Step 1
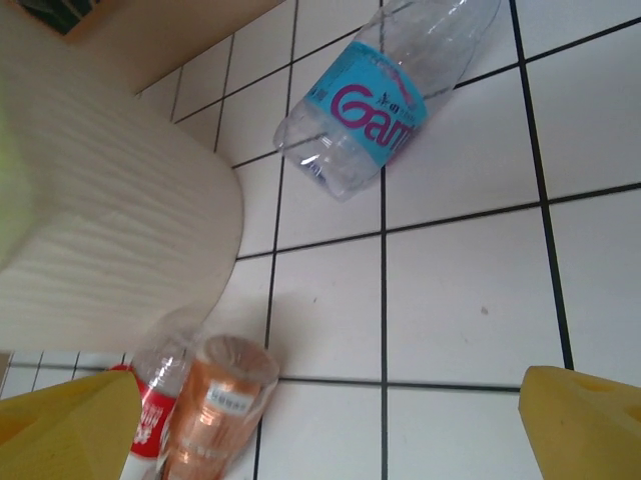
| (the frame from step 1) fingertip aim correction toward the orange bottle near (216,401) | Left by 6.5 centimetres, down by 11.7 centimetres |
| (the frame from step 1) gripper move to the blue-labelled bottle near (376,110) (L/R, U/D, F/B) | Right by 3.0 centimetres, up by 3.9 centimetres, forward by 17.7 centimetres |
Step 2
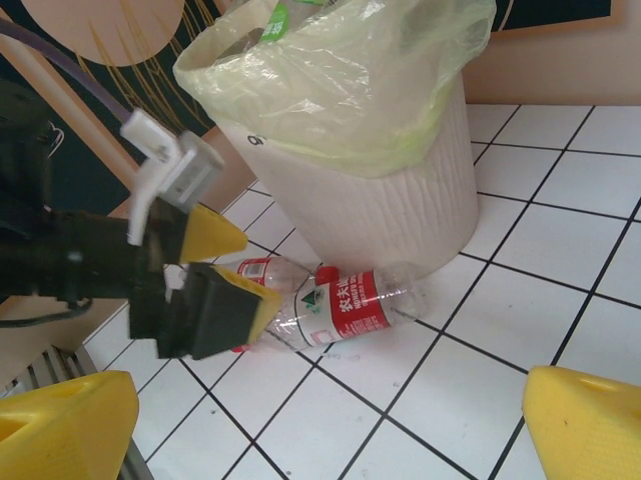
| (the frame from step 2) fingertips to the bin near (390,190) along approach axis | 27.5 centimetres |
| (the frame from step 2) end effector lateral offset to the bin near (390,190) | Right by 6.1 centimetres |
